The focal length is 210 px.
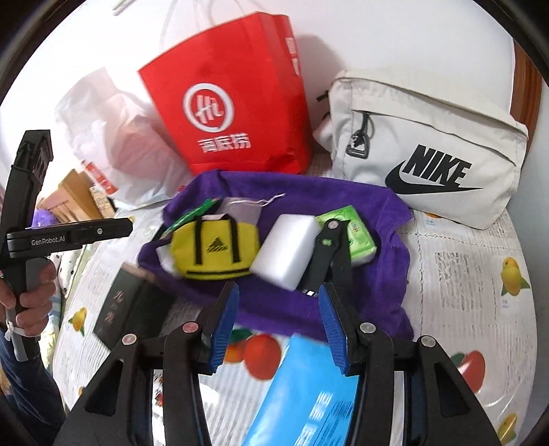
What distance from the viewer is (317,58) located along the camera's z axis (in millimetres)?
266

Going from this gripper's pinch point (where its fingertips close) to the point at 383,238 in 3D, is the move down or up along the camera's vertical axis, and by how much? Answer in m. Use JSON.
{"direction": "up", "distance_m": 0.031}

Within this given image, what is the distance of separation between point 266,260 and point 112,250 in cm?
38.1

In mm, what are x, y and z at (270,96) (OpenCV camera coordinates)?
(-10, -174, 229)

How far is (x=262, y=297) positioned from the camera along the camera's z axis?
0.235 meters

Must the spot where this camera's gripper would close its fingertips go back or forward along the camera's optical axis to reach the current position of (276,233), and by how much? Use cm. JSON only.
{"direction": "forward", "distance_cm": 11.3}

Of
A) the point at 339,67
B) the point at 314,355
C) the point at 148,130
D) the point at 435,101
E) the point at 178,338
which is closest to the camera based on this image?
the point at 178,338

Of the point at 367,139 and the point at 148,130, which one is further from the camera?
the point at 148,130

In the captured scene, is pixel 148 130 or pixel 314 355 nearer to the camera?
pixel 314 355

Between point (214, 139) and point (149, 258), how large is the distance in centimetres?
21.3

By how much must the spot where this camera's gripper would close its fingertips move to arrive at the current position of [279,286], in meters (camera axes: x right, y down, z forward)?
(0.000, 0.025, 0.109)

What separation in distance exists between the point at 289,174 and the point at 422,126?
0.665 ft

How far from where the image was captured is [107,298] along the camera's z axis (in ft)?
0.683

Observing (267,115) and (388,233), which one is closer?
(388,233)

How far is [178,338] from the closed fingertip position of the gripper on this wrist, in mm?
73

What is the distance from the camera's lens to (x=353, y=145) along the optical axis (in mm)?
254

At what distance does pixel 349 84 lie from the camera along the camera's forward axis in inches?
8.76

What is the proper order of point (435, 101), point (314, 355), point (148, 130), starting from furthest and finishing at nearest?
point (148, 130) → point (435, 101) → point (314, 355)

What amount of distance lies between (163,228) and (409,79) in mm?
421

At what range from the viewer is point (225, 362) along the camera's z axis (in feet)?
0.657

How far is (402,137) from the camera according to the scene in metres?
0.209

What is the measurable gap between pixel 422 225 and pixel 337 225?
0.439 feet

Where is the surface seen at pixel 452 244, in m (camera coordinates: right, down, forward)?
(0.238, 0.015, 0.218)

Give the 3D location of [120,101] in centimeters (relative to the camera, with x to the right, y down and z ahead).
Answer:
(-28.9, -24.2, 24.7)

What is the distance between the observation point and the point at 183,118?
11.13 inches

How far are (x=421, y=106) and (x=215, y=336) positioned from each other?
0.302 metres

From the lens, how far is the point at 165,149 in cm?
35.6
